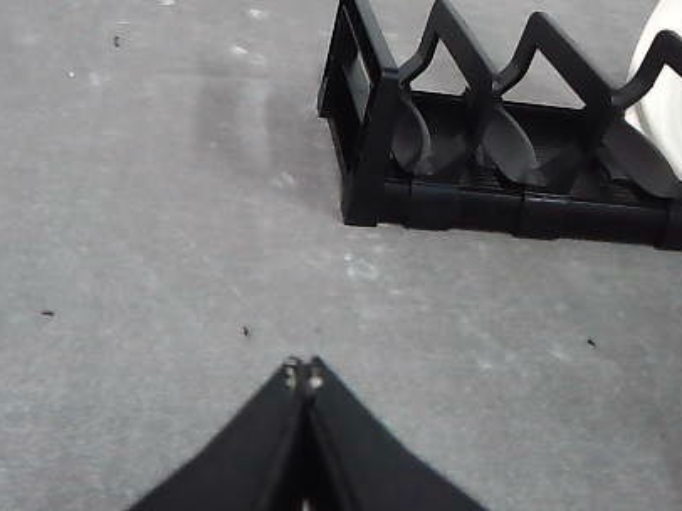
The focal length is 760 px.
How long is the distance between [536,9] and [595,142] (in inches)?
11.87

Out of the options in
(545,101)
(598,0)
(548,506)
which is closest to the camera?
(548,506)

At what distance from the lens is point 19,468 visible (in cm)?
23.3

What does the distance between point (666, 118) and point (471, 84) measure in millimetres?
146

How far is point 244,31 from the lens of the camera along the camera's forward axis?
20.83 inches

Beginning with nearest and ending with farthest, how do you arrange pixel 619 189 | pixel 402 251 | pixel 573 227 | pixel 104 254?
pixel 104 254 → pixel 402 251 → pixel 573 227 → pixel 619 189

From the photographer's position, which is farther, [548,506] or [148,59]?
[148,59]

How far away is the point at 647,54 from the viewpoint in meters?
0.464

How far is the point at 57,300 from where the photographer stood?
0.291 metres

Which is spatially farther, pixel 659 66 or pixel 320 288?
pixel 659 66

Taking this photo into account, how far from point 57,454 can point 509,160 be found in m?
0.271

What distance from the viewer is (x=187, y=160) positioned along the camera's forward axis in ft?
1.261

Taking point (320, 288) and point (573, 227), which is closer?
point (320, 288)

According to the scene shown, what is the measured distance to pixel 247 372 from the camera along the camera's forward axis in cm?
28.2

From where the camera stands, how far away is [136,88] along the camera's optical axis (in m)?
0.434

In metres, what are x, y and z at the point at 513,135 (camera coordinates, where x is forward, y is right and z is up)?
(0.421, 0.094, 0.066)

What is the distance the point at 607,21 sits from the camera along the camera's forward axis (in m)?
0.704

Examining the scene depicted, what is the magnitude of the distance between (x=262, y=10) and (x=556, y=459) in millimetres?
405

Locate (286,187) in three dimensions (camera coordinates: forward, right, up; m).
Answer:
(0.383, -0.028, 0.034)

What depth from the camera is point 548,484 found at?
0.890ft

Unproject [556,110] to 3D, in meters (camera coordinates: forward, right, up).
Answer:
(0.478, 0.133, 0.090)

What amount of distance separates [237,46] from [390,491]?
457 millimetres

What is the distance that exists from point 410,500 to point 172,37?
462 millimetres
